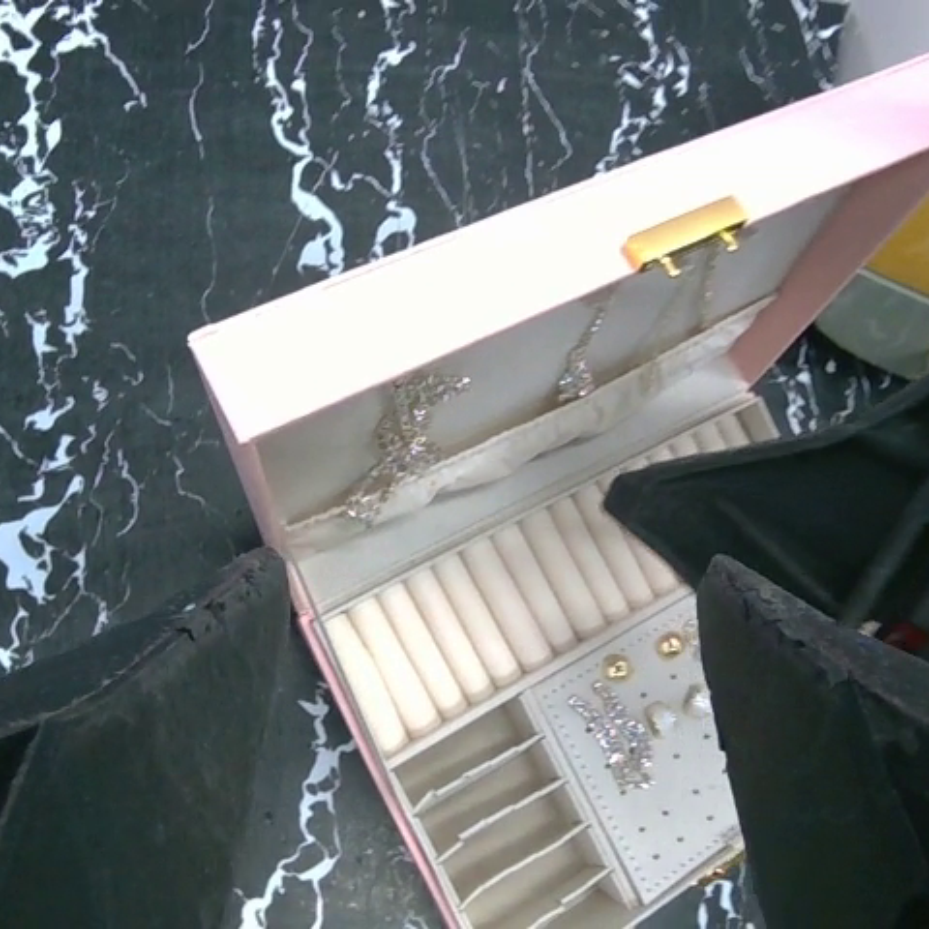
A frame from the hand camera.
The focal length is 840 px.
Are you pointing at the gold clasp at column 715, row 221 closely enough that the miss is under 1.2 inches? No
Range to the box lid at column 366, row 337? 7.1 inches.
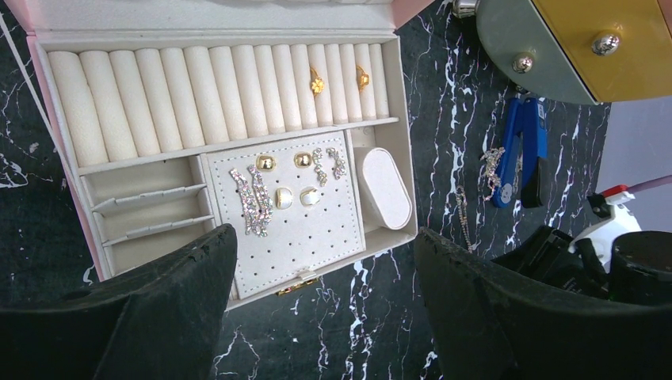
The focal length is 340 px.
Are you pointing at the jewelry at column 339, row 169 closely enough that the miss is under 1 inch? No
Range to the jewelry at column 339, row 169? 10.1 inches.
